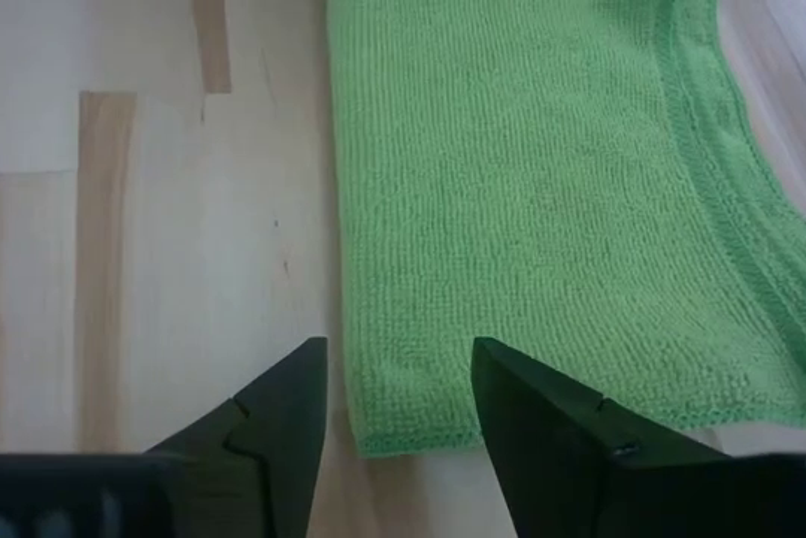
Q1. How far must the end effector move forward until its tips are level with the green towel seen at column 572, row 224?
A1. Looks like 5.4 centimeters.

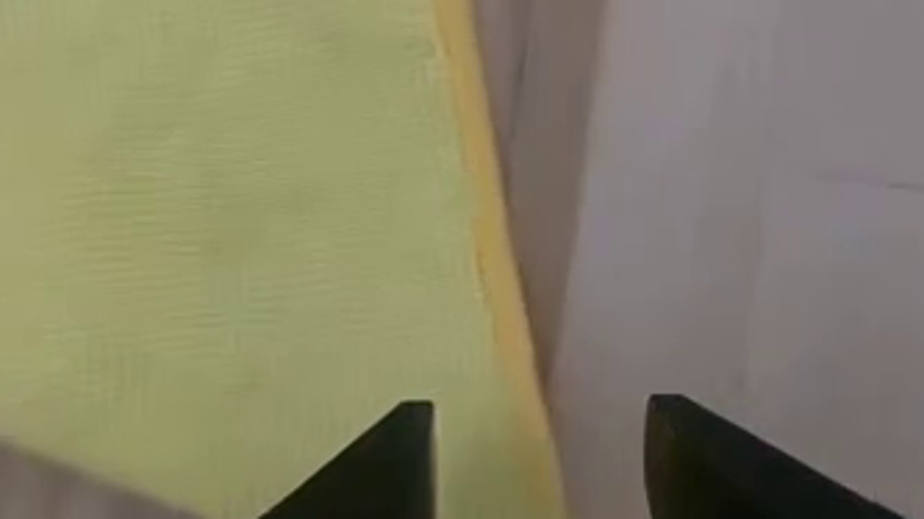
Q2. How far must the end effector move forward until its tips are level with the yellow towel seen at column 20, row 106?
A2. Looks like 4.1 centimeters.

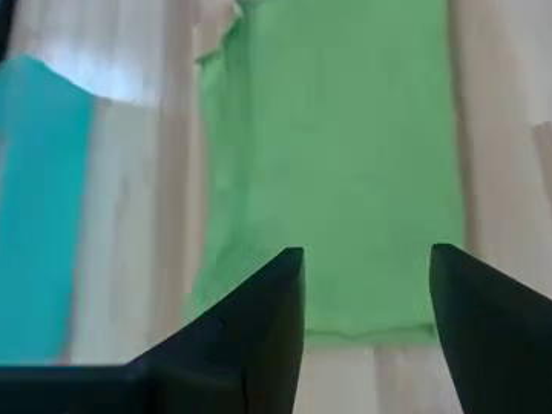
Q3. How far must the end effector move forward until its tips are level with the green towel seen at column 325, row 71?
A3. Looks like 20.7 centimeters.

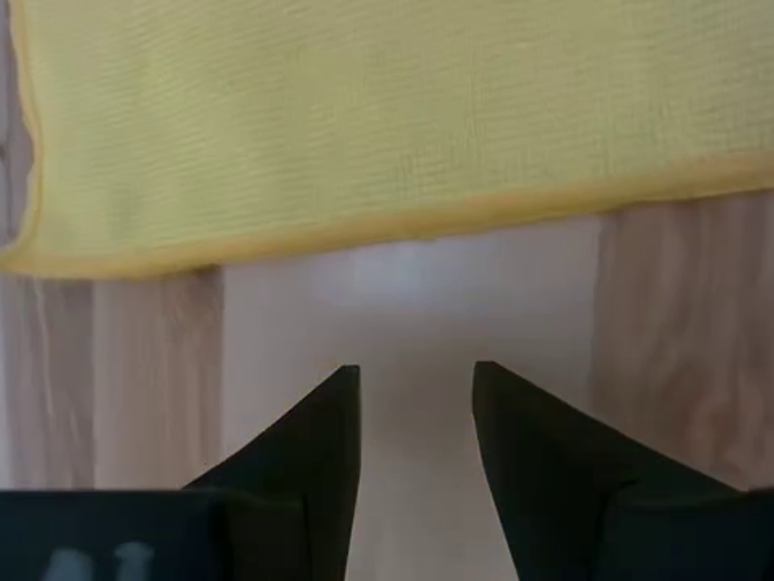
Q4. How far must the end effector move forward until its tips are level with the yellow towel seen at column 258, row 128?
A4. Looks like 3.3 centimeters.

